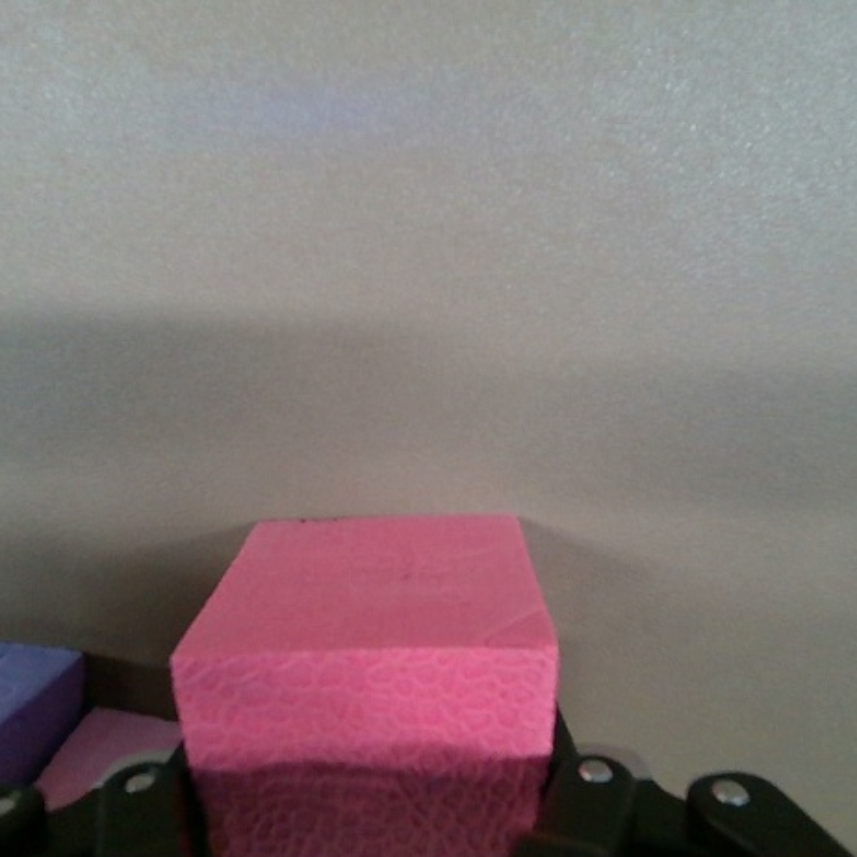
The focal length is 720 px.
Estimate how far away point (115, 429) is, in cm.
15.8
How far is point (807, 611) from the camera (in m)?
0.169
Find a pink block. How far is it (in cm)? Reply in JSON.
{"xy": [366, 668], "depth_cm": 10.6}
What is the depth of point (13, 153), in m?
0.144
